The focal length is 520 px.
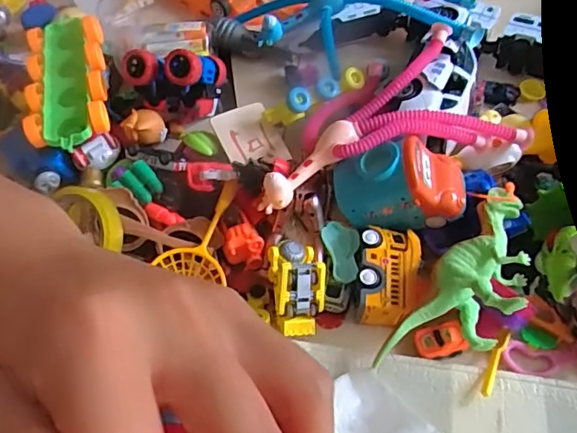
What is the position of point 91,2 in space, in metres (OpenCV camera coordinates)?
(-0.290, -0.314, 0.765)

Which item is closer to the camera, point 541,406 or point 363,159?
point 541,406

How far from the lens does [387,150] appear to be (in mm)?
489

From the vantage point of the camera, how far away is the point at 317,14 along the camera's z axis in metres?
0.640

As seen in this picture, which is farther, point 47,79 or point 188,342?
point 47,79

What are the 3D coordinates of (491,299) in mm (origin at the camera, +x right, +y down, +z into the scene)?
(160, 66, 412)

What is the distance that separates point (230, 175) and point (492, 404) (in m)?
0.314

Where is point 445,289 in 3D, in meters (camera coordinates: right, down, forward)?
(0.132, 0.061, 0.436)

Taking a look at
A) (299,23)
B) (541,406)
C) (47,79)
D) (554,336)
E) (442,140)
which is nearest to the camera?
(541,406)

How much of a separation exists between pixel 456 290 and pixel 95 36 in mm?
491

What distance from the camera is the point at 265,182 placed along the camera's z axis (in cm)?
48.5

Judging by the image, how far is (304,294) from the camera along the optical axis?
0.471 m

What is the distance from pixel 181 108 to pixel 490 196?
1.130 ft

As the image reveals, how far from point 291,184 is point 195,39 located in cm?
27.8

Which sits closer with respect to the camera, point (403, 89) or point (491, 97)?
point (403, 89)

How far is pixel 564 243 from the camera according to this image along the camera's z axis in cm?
45.6

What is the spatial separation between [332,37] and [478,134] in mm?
245

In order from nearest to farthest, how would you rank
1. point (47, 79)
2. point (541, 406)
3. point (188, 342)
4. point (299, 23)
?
1. point (188, 342)
2. point (541, 406)
3. point (47, 79)
4. point (299, 23)

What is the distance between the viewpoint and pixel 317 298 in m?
0.476

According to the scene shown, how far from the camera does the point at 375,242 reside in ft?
1.629

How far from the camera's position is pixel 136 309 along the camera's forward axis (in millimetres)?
128

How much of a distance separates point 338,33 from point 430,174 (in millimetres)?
288

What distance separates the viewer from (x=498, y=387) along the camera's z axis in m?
0.438
